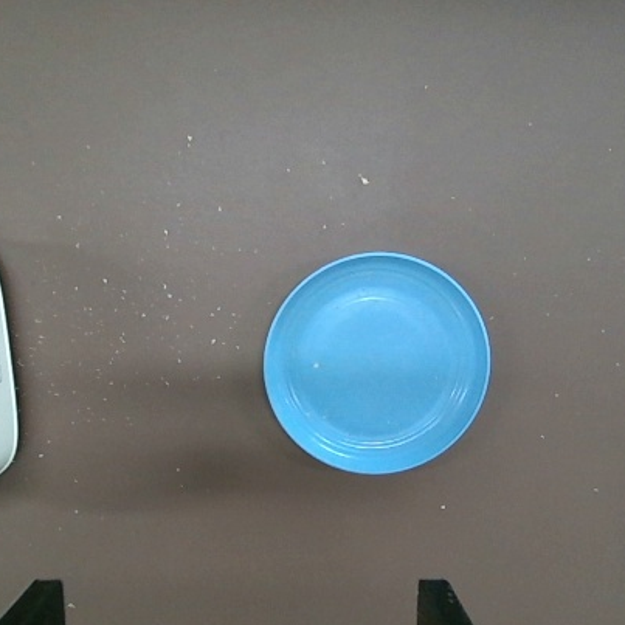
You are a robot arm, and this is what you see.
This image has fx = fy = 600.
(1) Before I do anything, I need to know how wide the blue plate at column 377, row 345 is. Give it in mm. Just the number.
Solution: 198
